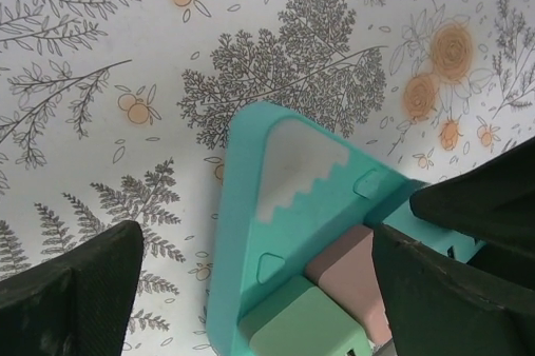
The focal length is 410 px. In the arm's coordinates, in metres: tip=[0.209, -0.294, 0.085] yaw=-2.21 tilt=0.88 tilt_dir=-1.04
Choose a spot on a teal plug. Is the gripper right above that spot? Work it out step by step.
Teal plug: pixel (309, 343)
Spot straight below the gripper: (195, 204)
Offset right in the image ≈ 0.028 m
Offset up in the image ≈ -0.051 m
Image right, in the arm's axes = (cos(yaw), sin(yaw)) = (cos(-2.21), sin(-2.21)) = (-0.597, -0.803)
Image up, in the arm's axes = (-sin(yaw), cos(yaw)) = (0.803, -0.597)
Move = offset right × image right + offset up × image up = 0.028 × (-0.597, -0.803) + (-0.051) × (0.803, -0.597) = (-0.058, 0.008) m
Goal = tip + move = (0.209, -0.294) + (-0.058, 0.008) = (0.151, -0.286) m
Distance to move = √((-0.058)² + 0.008²) = 0.059 m
Lined up (within 0.02 m)? 0.059 ≥ 0.02, so no
